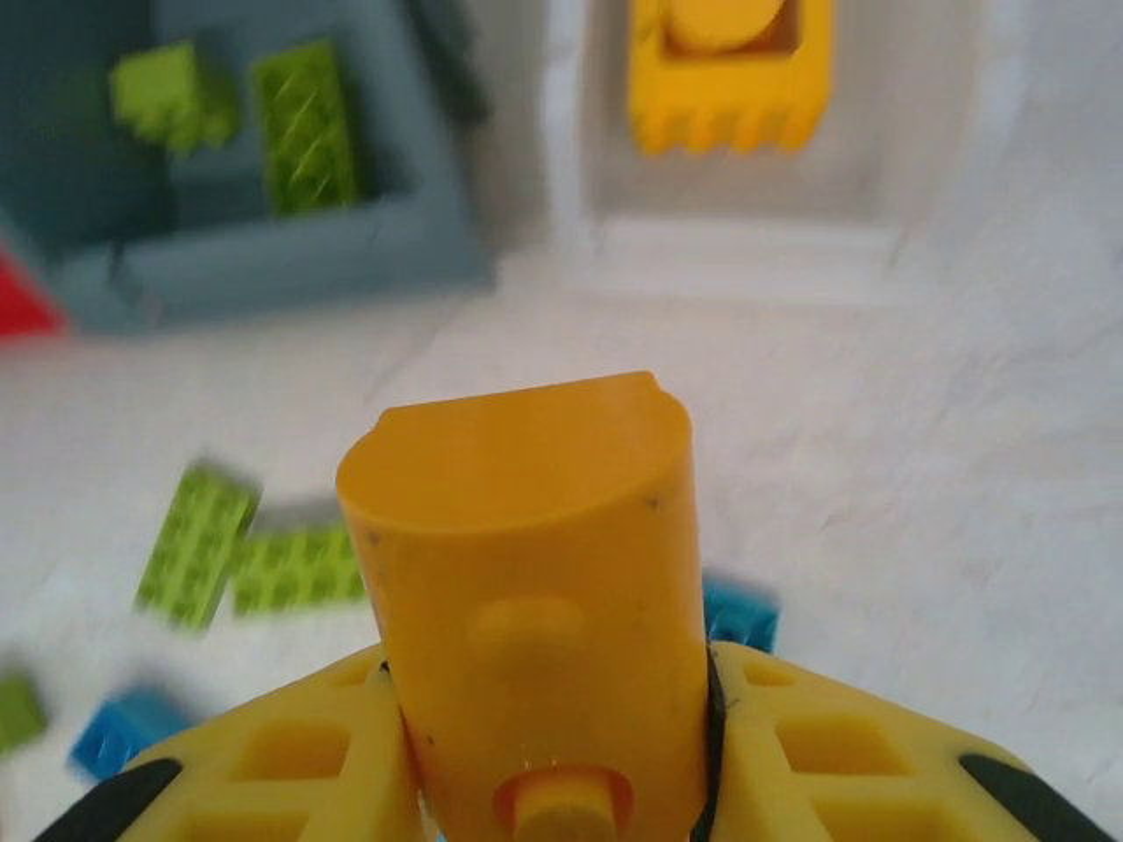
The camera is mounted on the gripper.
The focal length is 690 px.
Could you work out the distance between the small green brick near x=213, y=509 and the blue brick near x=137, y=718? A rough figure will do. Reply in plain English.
Taking depth into account, the small green brick near x=213, y=509 and the blue brick near x=137, y=718 are 4 inches apart.
